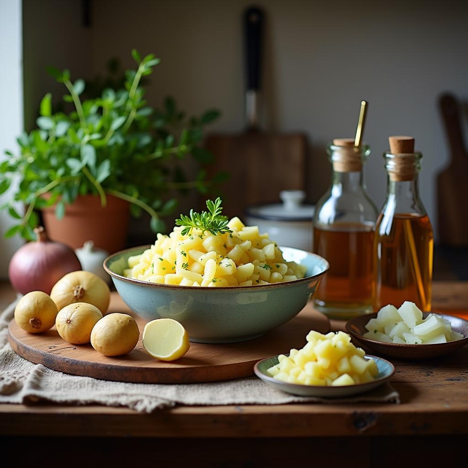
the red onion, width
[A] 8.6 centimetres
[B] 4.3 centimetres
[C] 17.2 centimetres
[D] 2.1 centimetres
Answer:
A
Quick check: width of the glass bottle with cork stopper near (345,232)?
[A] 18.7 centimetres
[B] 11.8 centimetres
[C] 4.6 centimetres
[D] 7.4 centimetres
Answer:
D
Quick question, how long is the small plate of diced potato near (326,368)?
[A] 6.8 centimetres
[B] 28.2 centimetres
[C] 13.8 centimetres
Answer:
C
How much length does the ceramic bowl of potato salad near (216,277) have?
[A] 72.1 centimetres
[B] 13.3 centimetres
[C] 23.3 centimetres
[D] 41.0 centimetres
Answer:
C
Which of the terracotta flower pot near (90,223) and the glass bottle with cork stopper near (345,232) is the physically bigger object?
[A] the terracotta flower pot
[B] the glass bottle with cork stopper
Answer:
B
